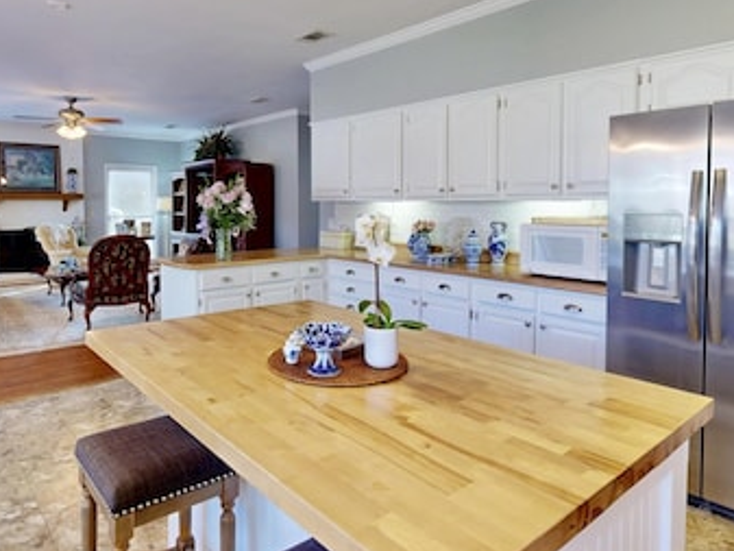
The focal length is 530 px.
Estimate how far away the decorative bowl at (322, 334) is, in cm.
151.9
